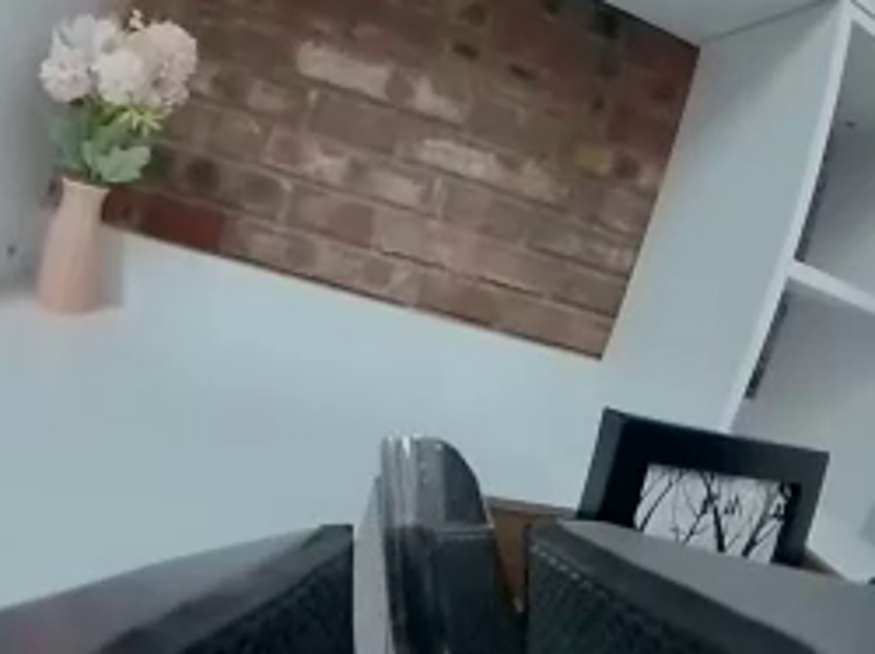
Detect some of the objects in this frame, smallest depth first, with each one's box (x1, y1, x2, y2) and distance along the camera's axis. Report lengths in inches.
- black picture frame: [578, 409, 830, 570], 6.6 in
- pale pink flower bouquet: [38, 10, 200, 189], 14.4 in
- pink vase: [35, 178, 108, 315], 17.8 in

